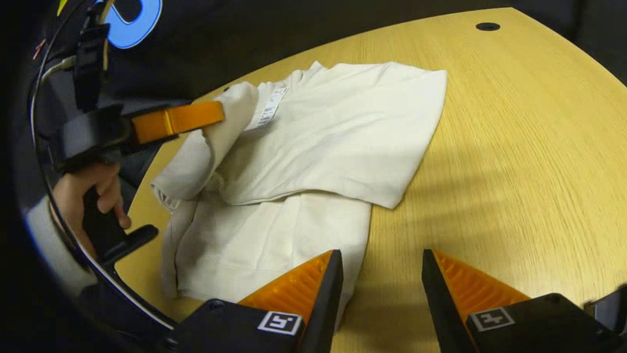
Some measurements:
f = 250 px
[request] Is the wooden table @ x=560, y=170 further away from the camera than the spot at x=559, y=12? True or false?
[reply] false
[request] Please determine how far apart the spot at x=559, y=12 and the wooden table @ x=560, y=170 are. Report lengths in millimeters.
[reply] 578 mm
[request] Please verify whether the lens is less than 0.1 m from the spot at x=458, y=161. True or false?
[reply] false
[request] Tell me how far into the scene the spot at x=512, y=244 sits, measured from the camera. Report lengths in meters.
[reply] 0.139 m
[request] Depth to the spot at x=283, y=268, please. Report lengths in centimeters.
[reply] 22.3 cm
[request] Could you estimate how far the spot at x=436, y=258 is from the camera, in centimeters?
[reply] 12.5 cm
